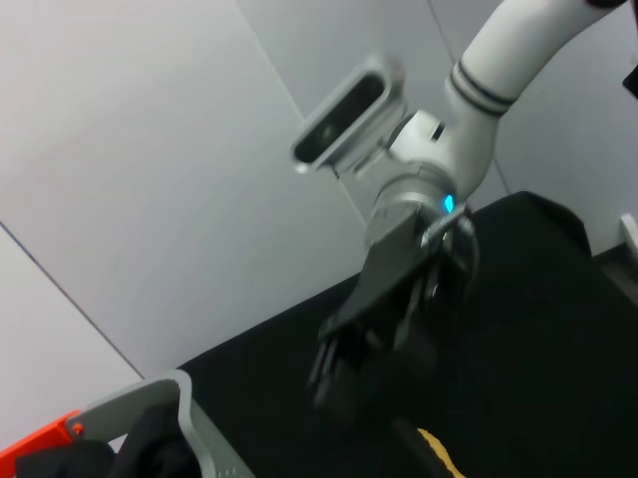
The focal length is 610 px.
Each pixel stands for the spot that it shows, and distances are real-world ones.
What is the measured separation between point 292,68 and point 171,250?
0.936 feet

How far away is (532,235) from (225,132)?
38.9cm

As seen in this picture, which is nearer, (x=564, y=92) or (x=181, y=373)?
(x=181, y=373)

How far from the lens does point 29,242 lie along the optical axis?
77.3cm

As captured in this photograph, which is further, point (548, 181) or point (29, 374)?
point (548, 181)

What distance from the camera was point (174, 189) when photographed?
77.3 centimetres

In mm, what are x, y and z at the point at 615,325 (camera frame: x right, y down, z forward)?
(275, 76, 556)

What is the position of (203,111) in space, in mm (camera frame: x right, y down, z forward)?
(-131, -159, 737)

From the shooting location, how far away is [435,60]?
1215 mm

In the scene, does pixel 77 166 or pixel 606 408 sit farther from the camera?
pixel 77 166

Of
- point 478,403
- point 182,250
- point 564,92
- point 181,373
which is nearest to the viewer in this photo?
point 181,373

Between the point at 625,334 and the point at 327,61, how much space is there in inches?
21.71

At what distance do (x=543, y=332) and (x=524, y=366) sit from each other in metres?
0.04

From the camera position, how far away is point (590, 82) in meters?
1.29

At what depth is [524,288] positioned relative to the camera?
655 millimetres

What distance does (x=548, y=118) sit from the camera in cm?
131.5

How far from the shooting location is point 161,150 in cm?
75.0

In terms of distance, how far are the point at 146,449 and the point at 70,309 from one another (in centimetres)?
42.2

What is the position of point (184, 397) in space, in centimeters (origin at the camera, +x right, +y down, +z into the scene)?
(-9.3, 11.5, 44.8)

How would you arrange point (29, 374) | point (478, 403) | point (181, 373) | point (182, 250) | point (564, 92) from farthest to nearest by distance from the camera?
point (564, 92)
point (182, 250)
point (29, 374)
point (478, 403)
point (181, 373)

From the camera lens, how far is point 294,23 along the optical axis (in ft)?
2.60

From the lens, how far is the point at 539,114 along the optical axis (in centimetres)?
131.0

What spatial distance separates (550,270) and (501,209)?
15.3 cm
